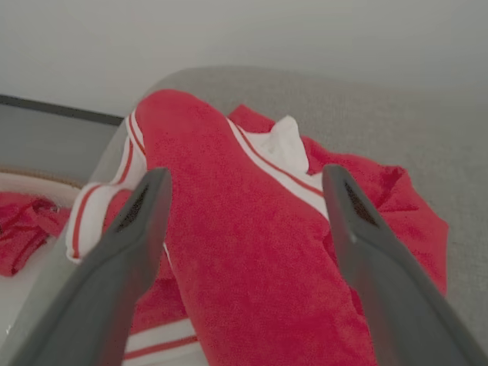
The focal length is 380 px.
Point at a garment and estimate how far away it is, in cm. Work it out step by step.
Location: (2, 222)
Endpoints: (2, 275), (12, 192)
Size in pixels = √((12 − 2)² + (275 − 192)²) = 84 px
Actual size ≈ 11.7 cm
Depth = focal length × actual size ÷ size in pixels = 380 × 11.7 ÷ 84 = 52.9 cm
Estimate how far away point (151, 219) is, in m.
0.09
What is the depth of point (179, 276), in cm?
19.5
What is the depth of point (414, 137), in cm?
33.1
